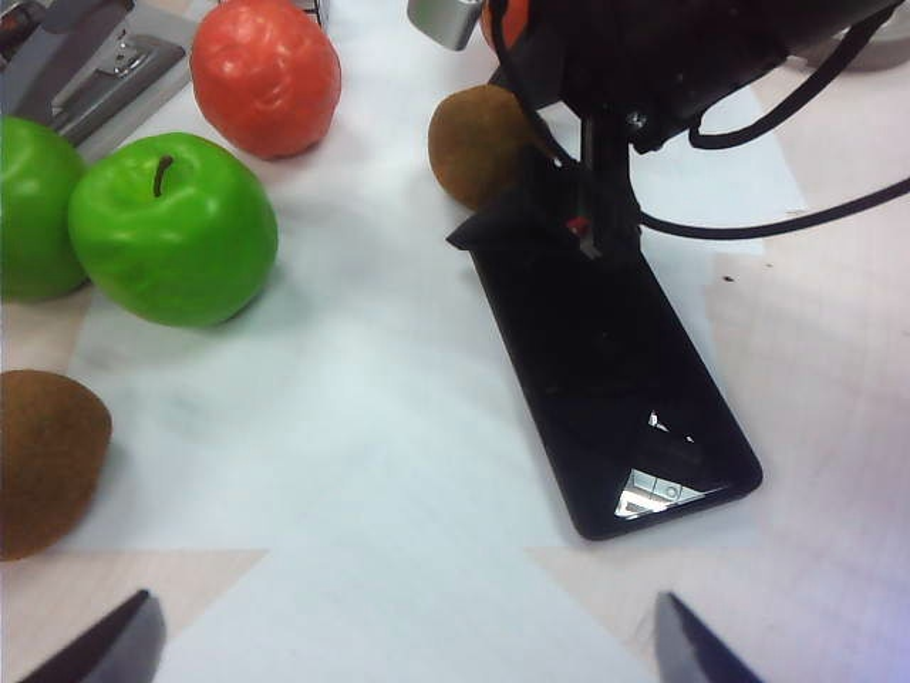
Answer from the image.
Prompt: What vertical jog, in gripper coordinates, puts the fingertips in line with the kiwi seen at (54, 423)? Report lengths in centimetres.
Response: down by 6.0 cm

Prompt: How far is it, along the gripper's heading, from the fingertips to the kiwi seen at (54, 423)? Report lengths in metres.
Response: 0.125 m

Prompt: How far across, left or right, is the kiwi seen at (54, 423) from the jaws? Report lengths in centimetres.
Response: left by 14.1 cm

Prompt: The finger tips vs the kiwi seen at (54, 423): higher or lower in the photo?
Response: lower

